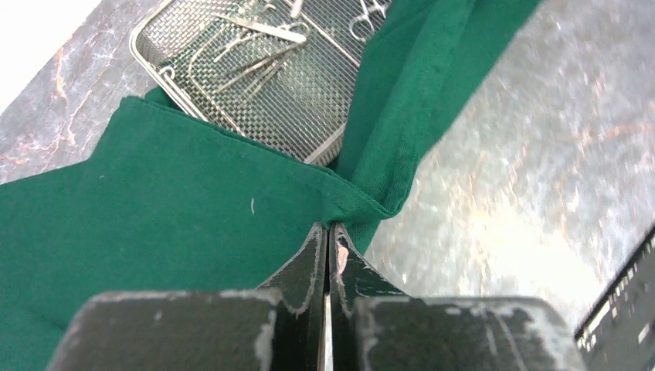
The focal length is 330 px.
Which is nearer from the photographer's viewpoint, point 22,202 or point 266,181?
point 266,181

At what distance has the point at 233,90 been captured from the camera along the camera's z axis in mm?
408

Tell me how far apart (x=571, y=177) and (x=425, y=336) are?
403mm

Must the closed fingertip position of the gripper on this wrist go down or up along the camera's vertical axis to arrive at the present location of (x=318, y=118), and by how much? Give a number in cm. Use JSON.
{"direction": "up", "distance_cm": 9.8}

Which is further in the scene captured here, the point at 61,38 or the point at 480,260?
the point at 61,38

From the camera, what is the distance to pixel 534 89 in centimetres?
36.9

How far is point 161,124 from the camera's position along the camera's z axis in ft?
1.213

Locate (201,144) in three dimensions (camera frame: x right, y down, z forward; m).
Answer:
(-0.140, -0.044, 0.354)

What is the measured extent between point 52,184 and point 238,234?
25.2 cm

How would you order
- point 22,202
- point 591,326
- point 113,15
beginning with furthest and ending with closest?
point 113,15 → point 22,202 → point 591,326

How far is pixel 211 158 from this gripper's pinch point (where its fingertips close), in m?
0.241

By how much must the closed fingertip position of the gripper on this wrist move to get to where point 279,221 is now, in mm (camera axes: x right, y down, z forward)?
(-50, 15, 175)

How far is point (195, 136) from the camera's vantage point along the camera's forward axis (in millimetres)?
357

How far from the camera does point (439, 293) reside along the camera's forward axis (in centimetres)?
34.7

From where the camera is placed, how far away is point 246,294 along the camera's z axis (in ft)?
0.111

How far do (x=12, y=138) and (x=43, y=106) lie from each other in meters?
0.058

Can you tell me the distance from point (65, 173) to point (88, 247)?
10.1cm

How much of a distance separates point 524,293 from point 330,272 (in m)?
0.326

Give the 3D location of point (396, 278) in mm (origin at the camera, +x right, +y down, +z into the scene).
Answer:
(68, 98, 354)

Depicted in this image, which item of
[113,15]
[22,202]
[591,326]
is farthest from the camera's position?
[113,15]

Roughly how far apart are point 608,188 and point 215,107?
447 mm

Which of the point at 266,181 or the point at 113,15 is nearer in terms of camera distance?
the point at 266,181

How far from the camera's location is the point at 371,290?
7.7 centimetres

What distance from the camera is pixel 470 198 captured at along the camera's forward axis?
14.12 inches

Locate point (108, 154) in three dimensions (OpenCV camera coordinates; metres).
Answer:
(-0.258, -0.036, 0.381)

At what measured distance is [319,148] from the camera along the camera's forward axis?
0.374 meters

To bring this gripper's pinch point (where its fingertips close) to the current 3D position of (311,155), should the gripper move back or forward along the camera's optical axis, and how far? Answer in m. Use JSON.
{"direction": "forward", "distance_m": 0.222}
